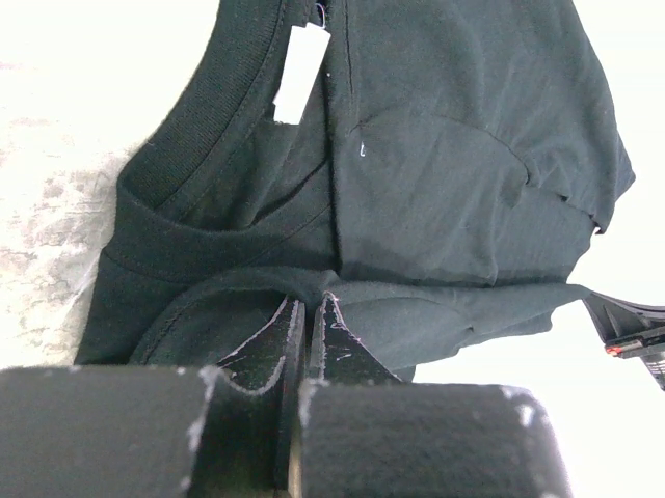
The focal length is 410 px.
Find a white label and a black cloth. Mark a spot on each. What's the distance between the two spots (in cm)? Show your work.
White label: at (308, 44), depth ≈ 14.2 cm
Black cloth: at (444, 182), depth ≈ 25.9 cm
Difference across the image ≈ 8.5 cm
Depth difference = 25.9 - 14.2 = 11.7 cm
Straight-line distance = √(difference across the image² + depth difference²) = √(8.5² + 11.7²) = 14.5 cm
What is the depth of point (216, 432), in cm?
4.0
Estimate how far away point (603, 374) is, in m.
0.74
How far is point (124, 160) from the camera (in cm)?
13.0
